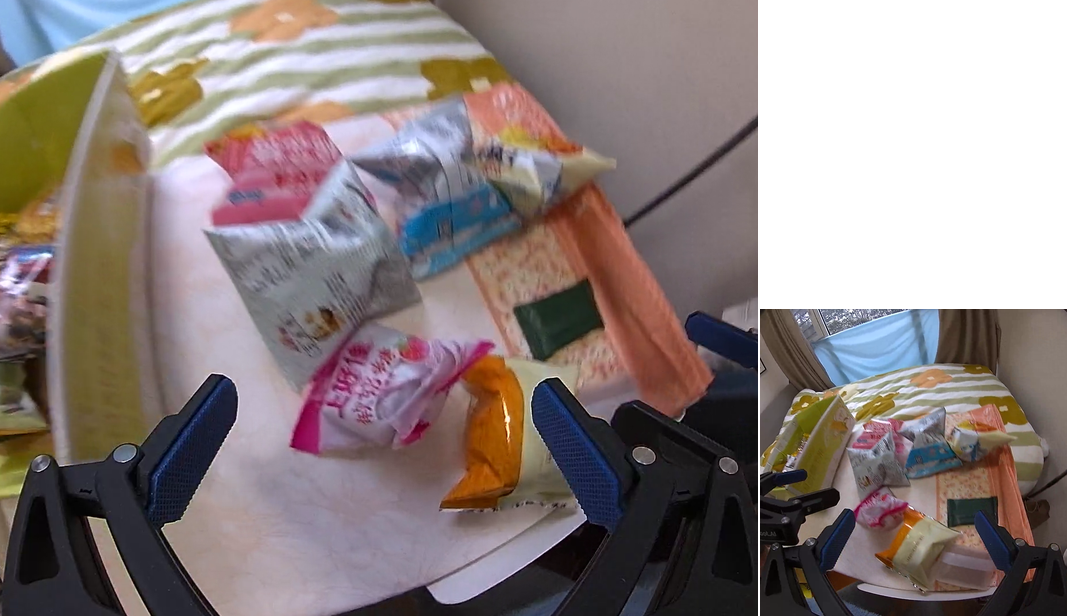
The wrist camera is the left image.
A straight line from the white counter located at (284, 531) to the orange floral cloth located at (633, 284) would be 34.8 cm long.
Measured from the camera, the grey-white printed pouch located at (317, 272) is 21.2 cm away.
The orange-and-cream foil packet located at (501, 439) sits 20.3 cm from the camera.
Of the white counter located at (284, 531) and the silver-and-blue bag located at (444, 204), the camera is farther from the silver-and-blue bag.
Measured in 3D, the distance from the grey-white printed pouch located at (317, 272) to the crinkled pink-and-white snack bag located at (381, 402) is 8.9 cm.
